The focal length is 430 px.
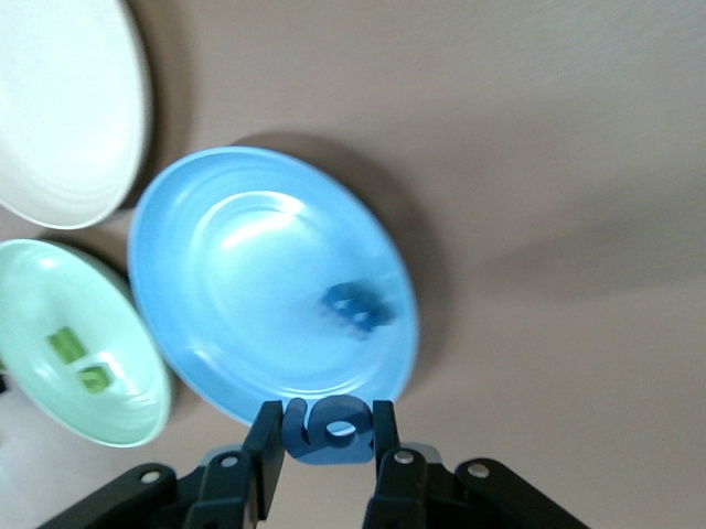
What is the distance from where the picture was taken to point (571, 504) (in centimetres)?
27.1

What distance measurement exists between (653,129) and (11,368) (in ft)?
1.720

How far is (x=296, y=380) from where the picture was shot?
304mm

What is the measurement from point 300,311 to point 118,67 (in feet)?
0.613

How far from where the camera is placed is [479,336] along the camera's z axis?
249 mm

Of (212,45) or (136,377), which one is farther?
(136,377)

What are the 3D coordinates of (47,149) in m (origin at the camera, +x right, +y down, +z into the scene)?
(-0.221, -0.084, 0.303)

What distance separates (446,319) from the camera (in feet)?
0.826

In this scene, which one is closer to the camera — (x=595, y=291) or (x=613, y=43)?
(x=613, y=43)

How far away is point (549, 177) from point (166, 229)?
233 mm

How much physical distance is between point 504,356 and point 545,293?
46 mm

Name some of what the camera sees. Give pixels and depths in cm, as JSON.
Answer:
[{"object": "blue letter", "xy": [328, 429], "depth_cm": 15.0}]

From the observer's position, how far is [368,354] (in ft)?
0.892

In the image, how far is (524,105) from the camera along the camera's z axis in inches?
7.74

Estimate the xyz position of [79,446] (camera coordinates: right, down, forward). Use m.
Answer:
(-0.304, 0.199, 0.465)

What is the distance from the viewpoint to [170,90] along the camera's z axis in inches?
10.07

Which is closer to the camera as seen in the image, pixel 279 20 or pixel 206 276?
pixel 279 20

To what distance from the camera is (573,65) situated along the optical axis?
18.4cm
